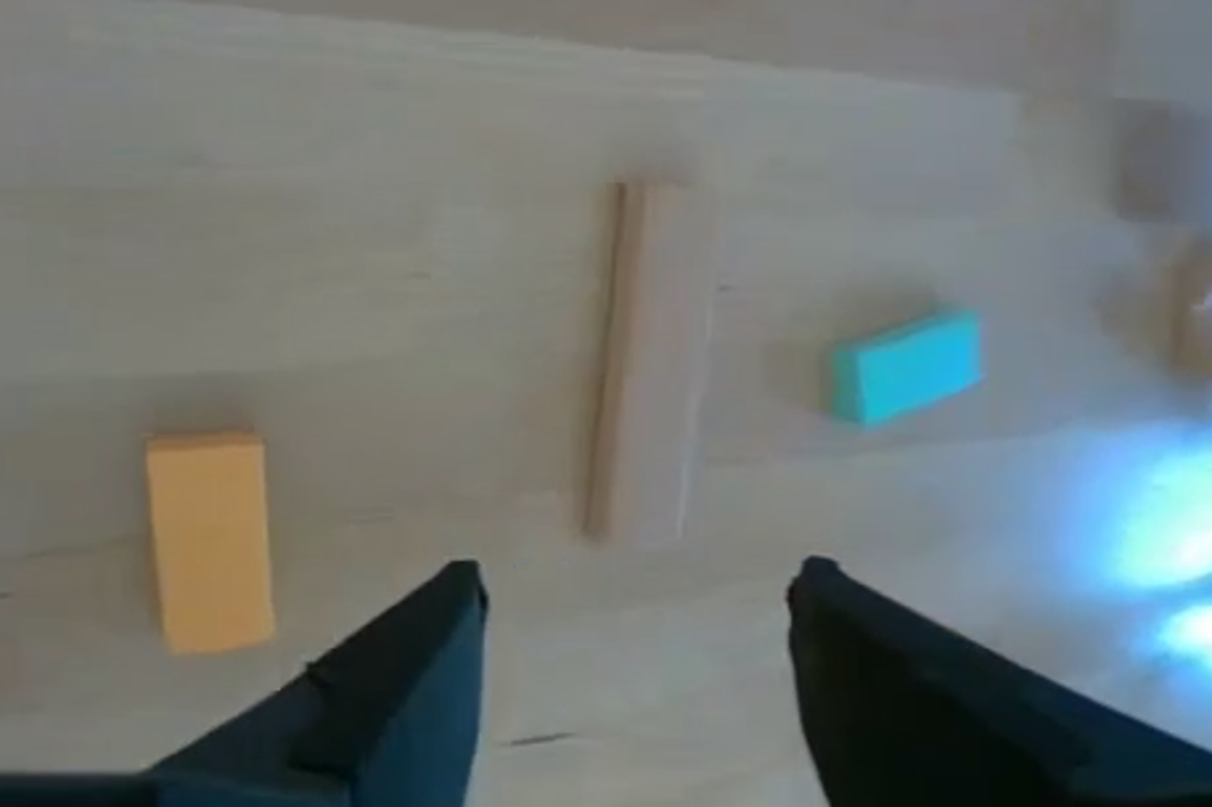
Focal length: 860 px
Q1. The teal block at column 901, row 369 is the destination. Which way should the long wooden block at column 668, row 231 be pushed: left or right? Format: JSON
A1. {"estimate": "right"}

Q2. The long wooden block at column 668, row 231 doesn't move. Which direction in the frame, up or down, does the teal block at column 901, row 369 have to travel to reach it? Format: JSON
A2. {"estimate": "up"}

